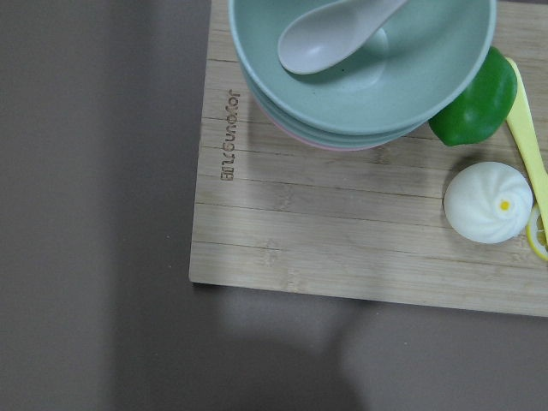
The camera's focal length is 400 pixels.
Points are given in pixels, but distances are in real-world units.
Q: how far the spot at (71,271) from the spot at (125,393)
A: 114 mm
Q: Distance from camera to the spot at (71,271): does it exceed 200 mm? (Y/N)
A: Y
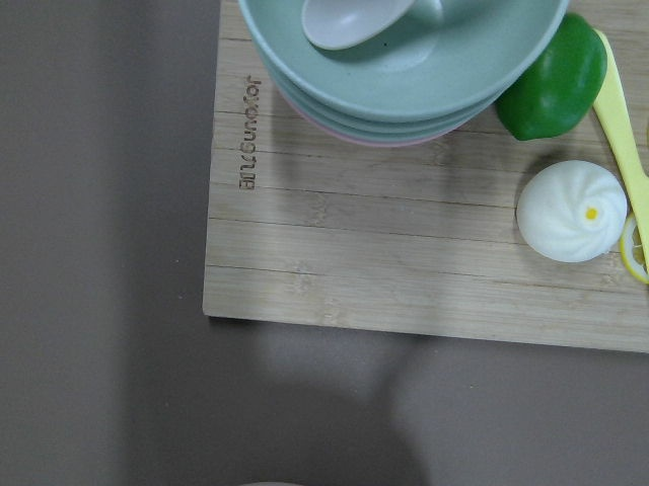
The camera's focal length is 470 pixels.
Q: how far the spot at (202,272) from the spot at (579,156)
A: 252 mm
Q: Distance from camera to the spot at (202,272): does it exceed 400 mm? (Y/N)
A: N
